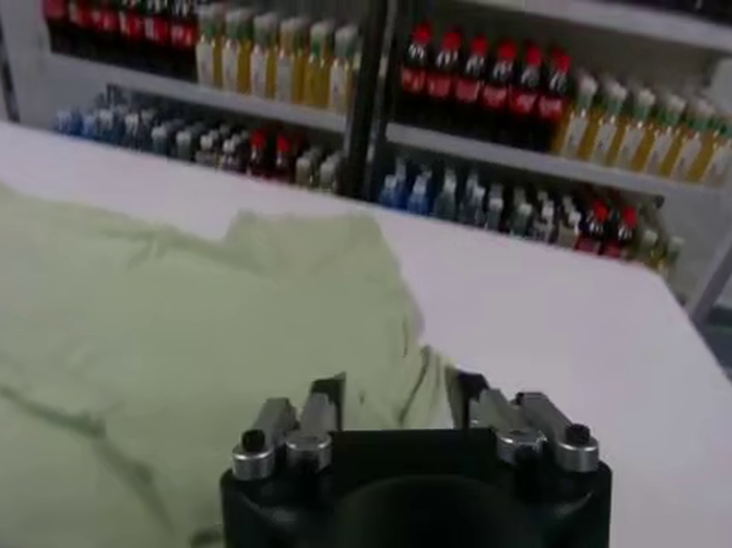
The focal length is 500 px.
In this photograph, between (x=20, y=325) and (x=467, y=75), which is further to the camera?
(x=467, y=75)

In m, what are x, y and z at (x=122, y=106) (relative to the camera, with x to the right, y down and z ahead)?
(-0.738, -0.509, 1.535)

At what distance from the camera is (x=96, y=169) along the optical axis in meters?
0.624

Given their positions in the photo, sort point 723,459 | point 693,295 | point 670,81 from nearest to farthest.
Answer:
point 723,459 < point 693,295 < point 670,81

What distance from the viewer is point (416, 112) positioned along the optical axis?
1.306 metres

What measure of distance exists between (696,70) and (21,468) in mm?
1779

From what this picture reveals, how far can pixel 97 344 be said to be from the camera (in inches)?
14.52

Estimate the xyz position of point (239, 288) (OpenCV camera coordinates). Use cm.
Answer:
(-11.3, 1.3, 45.0)

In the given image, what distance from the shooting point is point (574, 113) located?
47.98 inches

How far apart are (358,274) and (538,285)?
205mm

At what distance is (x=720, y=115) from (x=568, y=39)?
1.574 feet

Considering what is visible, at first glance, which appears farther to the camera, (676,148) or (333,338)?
(676,148)

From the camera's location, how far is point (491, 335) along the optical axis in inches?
17.55

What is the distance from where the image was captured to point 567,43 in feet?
4.681

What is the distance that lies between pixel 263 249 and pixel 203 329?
13.0 cm

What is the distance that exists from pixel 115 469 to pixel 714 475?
1.305 ft

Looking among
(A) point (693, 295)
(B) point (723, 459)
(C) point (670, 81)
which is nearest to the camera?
(B) point (723, 459)

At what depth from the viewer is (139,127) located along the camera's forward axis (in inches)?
57.21

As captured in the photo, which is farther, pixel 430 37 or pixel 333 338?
pixel 430 37

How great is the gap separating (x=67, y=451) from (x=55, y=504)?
0.107 feet

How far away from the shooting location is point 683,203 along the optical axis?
58.33 inches

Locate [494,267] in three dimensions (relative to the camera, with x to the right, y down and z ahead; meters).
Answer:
(0.147, -0.008, 0.560)

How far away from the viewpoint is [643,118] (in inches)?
47.05
